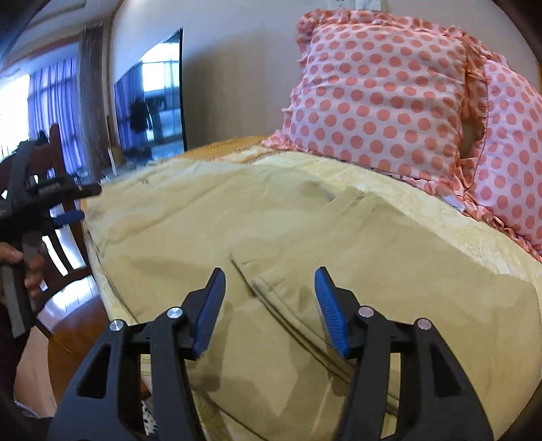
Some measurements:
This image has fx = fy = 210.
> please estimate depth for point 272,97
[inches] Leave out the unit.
23.8
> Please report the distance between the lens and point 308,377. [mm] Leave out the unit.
92
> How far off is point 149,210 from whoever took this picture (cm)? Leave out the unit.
21.6
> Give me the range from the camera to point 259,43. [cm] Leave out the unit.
52.5
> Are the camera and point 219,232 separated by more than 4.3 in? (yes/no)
yes
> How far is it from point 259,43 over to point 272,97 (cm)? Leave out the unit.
22.7
